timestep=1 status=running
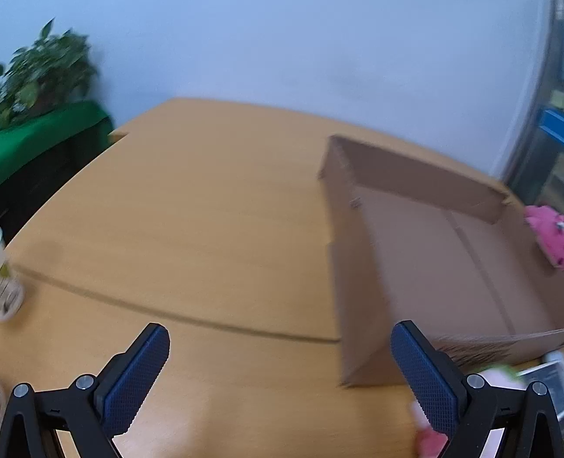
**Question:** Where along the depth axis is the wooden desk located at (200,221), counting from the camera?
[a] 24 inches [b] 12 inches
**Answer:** b

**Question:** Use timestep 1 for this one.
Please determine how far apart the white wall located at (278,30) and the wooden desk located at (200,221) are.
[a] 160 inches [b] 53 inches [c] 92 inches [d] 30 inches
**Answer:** d

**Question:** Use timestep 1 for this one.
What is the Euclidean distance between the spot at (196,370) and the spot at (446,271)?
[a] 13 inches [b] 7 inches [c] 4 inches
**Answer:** a

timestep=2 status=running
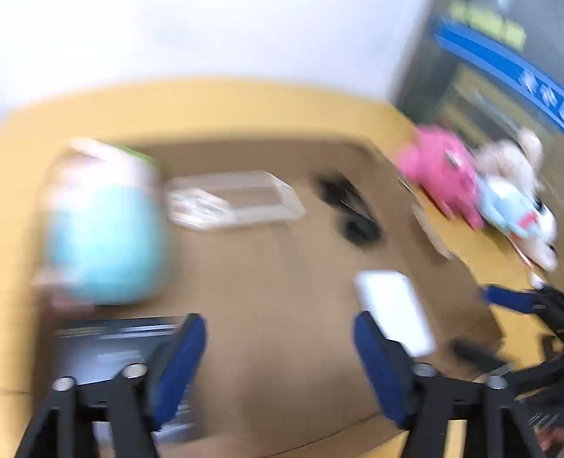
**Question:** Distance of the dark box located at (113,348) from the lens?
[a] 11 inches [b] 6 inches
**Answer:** b

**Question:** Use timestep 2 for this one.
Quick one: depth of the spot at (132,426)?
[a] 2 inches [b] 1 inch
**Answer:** a

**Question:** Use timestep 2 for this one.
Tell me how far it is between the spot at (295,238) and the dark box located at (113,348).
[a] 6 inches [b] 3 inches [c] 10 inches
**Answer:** c

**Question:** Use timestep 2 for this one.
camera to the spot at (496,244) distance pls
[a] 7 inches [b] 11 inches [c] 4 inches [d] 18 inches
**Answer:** d

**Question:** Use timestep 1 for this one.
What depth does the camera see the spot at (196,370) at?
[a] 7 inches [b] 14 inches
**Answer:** a

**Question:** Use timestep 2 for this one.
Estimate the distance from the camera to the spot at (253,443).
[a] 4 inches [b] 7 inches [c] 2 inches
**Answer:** b

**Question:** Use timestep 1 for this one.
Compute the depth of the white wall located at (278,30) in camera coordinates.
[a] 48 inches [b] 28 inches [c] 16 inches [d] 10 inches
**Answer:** b

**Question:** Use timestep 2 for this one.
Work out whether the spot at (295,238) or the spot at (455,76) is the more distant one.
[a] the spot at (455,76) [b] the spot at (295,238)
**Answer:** a

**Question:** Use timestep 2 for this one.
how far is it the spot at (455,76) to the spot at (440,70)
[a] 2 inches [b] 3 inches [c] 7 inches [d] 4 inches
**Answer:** b

